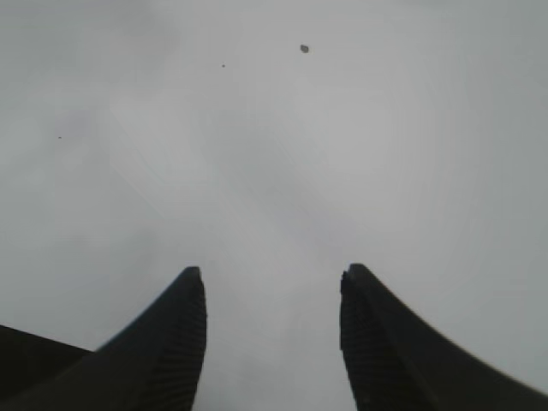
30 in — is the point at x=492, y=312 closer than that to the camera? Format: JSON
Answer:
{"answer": true}
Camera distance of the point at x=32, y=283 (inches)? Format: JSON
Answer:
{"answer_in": 11.8}
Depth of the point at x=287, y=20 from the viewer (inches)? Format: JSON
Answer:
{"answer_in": 11.9}
